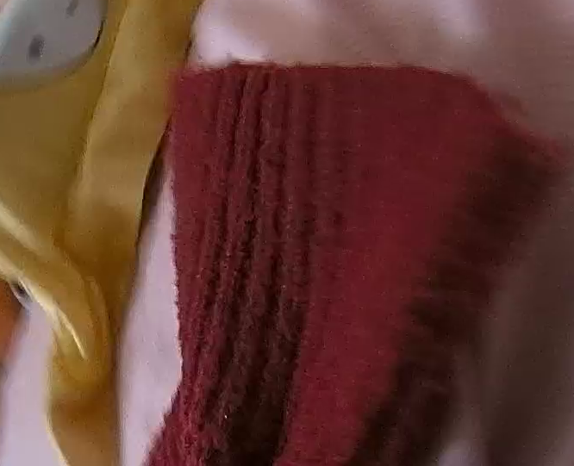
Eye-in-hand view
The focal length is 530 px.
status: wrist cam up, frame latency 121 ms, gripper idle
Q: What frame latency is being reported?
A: The reported frame latency is 121 ms.
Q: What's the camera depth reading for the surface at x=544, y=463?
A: Estimated at 66 millimeters.
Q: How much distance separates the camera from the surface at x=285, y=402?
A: Approximately 82 millimeters.
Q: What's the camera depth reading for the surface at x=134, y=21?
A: I'd say 239 millimeters.
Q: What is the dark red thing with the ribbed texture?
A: It looks like a piece of knit fabric, possibly part of a garment.
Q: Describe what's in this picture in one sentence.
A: A dark red ribbed knit fabric item lies on a pale pinkish surface, with smooth yellow fabric and part of a pale spotted object at the left.
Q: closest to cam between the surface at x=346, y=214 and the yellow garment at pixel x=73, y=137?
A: The surface at x=346, y=214 is nearer.
